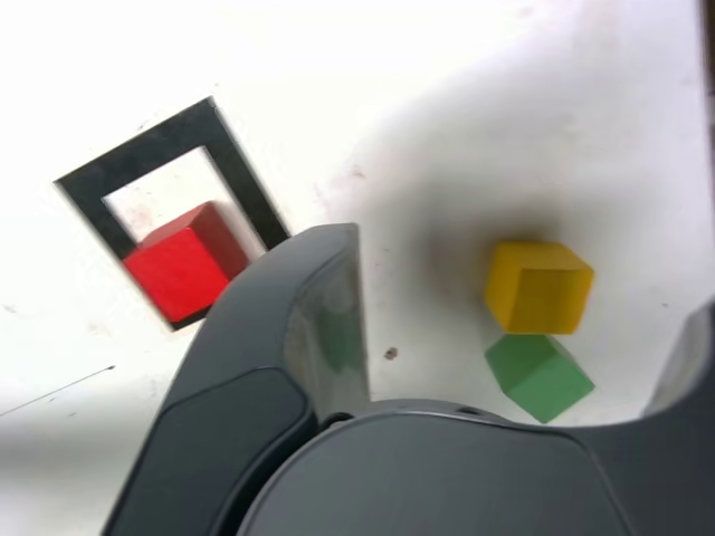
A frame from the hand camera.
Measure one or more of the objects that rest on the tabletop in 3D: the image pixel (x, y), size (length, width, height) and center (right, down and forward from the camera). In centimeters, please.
- red block: [183, 266]; [4.2, 4.2, 4.1]; [-8.7, -0.7, 22.8] cm
- yellow block: [532, 287]; [4.2, 4.1, 4.0]; [9.8, 0.8, 24.7] cm

